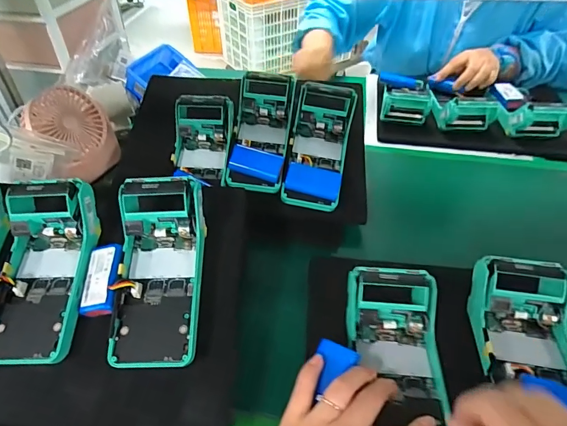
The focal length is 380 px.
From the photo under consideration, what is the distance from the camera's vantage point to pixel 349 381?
1.045 feet

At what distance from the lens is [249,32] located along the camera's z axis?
1832mm

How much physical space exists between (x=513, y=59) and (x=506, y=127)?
0.170m

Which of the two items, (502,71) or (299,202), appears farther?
(502,71)

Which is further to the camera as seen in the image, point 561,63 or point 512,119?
point 561,63

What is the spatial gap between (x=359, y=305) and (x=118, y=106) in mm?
512

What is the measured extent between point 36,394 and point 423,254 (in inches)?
32.50

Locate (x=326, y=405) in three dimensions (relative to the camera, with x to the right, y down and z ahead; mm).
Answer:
(33, 152, 303)

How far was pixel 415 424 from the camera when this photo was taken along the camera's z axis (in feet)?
1.037

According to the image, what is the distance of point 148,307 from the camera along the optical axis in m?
0.339

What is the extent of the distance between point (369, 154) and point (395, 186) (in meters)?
0.101

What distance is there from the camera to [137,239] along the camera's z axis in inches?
14.86

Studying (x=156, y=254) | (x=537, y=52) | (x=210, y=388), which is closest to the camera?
(x=210, y=388)

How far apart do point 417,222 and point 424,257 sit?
0.084 m

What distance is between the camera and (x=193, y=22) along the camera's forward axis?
2537 millimetres

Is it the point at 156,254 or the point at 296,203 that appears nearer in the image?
the point at 156,254

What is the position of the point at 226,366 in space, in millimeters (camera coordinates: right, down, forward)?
(-54, 141, 345)

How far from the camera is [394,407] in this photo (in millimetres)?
331

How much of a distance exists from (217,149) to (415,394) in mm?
375

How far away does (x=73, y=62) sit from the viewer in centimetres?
67.6

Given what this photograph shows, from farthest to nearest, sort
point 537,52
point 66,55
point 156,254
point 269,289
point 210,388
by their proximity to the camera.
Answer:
1. point 537,52
2. point 66,55
3. point 269,289
4. point 156,254
5. point 210,388

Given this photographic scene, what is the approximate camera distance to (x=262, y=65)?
6.449 feet

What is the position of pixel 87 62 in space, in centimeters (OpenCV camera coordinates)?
(-37.9, -29.1, 70.0)
